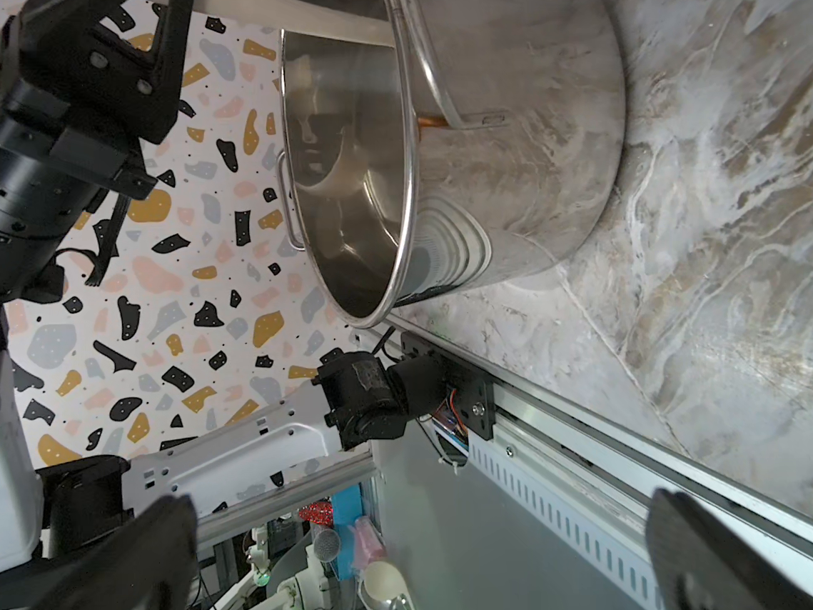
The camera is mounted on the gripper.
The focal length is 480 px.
Input: Which way is the large shiny steel pot at pixel [452, 137] from the fingertips, left or right, and how far, in cm?
Output: right: 1.2 cm
Input: how far up or down should you move the gripper, in its own frame, to line up on the large shiny steel pot at pixel [452, 137]?
A) up: 2.3 cm
B) down: 2.3 cm
Output: A
Input: After a 37 cm push forward along its pointing axis, is the end effector still shy of the large shiny steel pot at pixel [452, 137]?
A) Yes
B) No
Output: B
